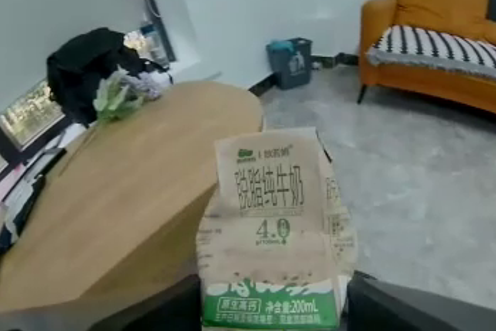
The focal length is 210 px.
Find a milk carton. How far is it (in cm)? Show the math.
Pixel: (273, 232)
Edges: (275, 129), (275, 330)
Size in the image = 330 - 129 = 201 px
Actual size ≈ 8.0 cm
Depth = focal length * actual size / size in the image = 210 * 8.0 / 201 = 8.4 cm
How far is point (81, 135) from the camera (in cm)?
42.6
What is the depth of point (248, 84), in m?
1.247
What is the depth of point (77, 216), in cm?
24.0
